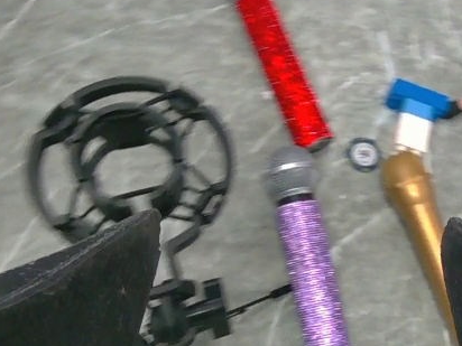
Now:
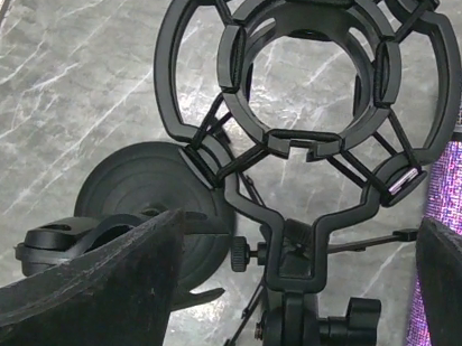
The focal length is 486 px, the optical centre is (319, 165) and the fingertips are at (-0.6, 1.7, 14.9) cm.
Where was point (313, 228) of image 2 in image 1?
[163, 248]
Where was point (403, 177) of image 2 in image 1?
[212, 201]
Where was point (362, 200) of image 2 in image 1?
[194, 228]
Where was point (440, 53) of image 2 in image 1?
[217, 130]
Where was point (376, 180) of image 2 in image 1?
[195, 214]
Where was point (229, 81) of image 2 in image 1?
[81, 175]
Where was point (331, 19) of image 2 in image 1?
[137, 127]
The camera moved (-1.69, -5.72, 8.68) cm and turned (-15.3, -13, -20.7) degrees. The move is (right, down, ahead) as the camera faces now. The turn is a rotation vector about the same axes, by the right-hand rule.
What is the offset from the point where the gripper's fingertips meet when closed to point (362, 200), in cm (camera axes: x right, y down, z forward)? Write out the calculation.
In image 1: (194, 228)
Lens distortion: small
Corrected for the turn = (194, 228) rotated by (15.3, 13, 20.7) degrees = (314, 72)
Shift in y = 72 - 200 = -128 px
Pixels from centre = 72 - 165 = -93 px
Depth = (focal length × move down - pixels from centre × move ahead) / shift = (486 × (-5.72) - (-93) × 8.68) / (-128) = (-2779.92 - (-807.24)) / (-128) = -1972.68 / (-128) = 15.4 cm
Right of the camera = (x - centre x) × depth / focal length = (362 - 319) × 15.4 / 486 = 1.4 cm
Down from the camera = (y - centre y) × depth / focal length = (200 - 165) × 15.4 / 486 = 1.1 cm
Offset = (right, down, depth) - fingertips = (1.4, 1.1, 15.4) - (-0.6, 1.7, 14.9) = (2.0, -0.6, 0.5) cm
If I closed now, would that point be between the fingertips? maybe
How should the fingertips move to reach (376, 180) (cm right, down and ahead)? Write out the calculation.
In image 1: (195, 214)
Lens distortion: small
Corrected for the turn = (195, 214) rotated by (15.3, 13, 20.7) degrees = (319, 59)
Shift in y = 59 - 180 = -121 px
Pixels from centre = 59 - 165 = -106 px
Depth = (focal length × move down - pixels from centre × move ahead) / shift = (486 × (-5.72) - (-106) × 8.68) / (-121) = (-2779.92 - (-920.08)) / (-121) = -1859.84 / (-121) = 15.4 cm
Right of the camera = (x - centre x) × depth / focal length = (376 - 319) × 15.4 / 486 = 1.8 cm
Down from the camera = (y - centre y) × depth / focal length = (180 - 165) × 15.4 / 486 = 0.5 cm
Offset = (right, down, depth) - fingertips = (1.8, 0.5, 15.4) - (-0.6, 1.7, 14.9) = (2.4, -1.2, 0.5) cm
If I closed now, would that point be between the fingertips? maybe
